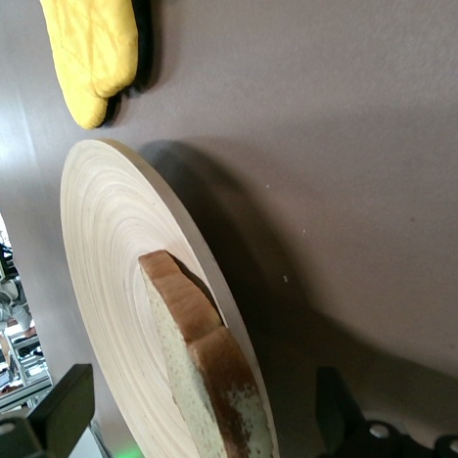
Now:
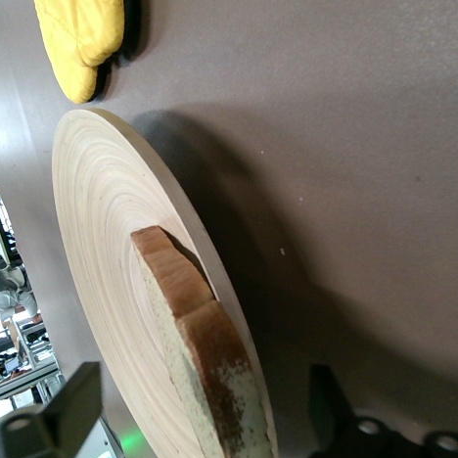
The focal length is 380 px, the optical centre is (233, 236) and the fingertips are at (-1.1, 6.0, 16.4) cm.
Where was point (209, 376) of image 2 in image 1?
[220, 400]
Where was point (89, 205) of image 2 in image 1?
[95, 226]
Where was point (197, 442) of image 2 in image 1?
out of view
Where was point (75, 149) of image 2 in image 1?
[85, 174]
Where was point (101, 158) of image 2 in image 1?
[110, 183]
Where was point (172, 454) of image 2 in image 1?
out of view
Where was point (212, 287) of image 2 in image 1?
[221, 314]
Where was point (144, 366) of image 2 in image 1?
[145, 384]
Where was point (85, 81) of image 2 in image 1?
[96, 110]
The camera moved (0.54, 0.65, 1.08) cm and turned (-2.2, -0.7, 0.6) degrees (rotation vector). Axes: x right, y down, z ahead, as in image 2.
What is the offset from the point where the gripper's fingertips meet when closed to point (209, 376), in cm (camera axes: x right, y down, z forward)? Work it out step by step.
In image 1: (220, 400)
Lens distortion: small
With the camera's turn undone = (220, 400) rotated by (2.2, 0.7, -0.6) degrees = (226, 383)
Disparity in x = 226 − 209 = 17 px
Pixels from centre = 226 − 233 = -7 px
Depth = (focal length × move right − pixels from centre × move ahead) ÷ disparity = (380 × 0.54 − (-7) × 1.08) ÷ 17 = (205.2 − (-7.56)) ÷ 17 = 212.76 ÷ 17 = 12.5 cm
Right of the camera = (x − centre x) × depth ÷ focal length = (209 − 233) × 12.5 ÷ 380 = -0.8 cm
Down from the camera = (y − centre y) × depth ÷ focal length = (376 − 236) × 12.5 ÷ 380 = 4.6 cm
Offset = (right, down, depth) − fingertips = (-0.8, 4.6, 12.5) − (-1.1, 6.0, 16.4) = (0.3, -1.4, -3.9) cm
Between the fingers? maybe
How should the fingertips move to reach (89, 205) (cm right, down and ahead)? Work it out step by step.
In image 1: (95, 226)
Lens distortion: small
With the camera's turn undone = (95, 226) rotated by (2.2, 0.7, -0.6) degrees = (100, 213)
Disparity in x = 100 − 89 = 11 px
Pixels from centre = 100 − 233 = -133 px
Depth = (focal length × move right − pixels from centre × move ahead) ÷ disparity = (380 × 0.54 − (-133) × 1.08) ÷ 11 = (205.2 − (-143.64)) ÷ 11 = 348.84 ÷ 11 = 31.7 cm
Right of the camera = (x − centre x) × depth ÷ focal length = (89 − 233) × 31.7 ÷ 380 = -12.0 cm
Down from the camera = (y − centre y) × depth ÷ focal length = (205 − 236) × 31.7 ÷ 380 = -2.6 cm
Offset = (right, down, depth) − fingertips = (-12.0, -2.6, 31.7) − (-1.1, 6.0, 16.4) = (-10.9, -8.6, 15.3) cm
Between the fingers? no
